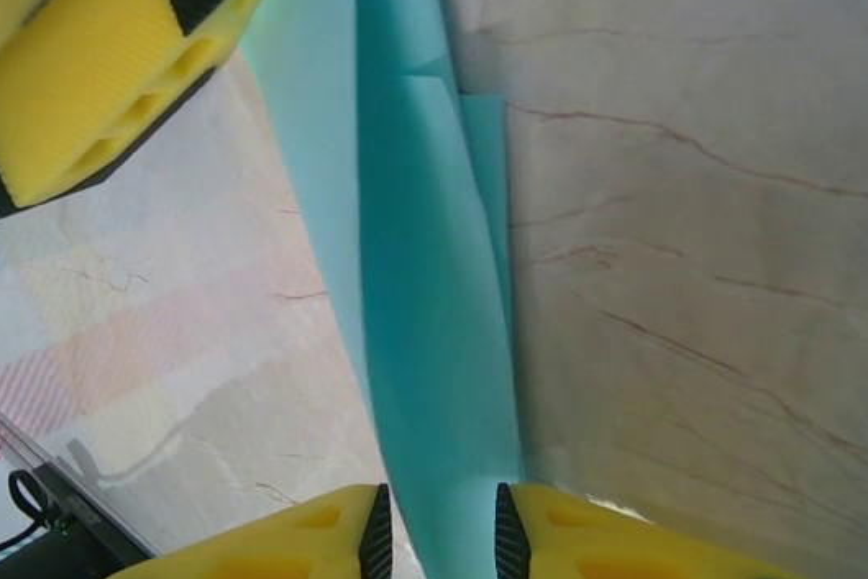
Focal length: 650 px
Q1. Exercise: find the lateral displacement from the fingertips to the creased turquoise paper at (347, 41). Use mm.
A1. Left by 13 millimeters

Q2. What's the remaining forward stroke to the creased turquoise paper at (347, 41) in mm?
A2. 25 millimeters

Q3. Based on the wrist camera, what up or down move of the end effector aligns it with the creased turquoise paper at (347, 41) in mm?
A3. Up by 62 millimeters

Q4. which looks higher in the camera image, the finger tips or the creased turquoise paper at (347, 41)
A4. The creased turquoise paper at (347, 41)

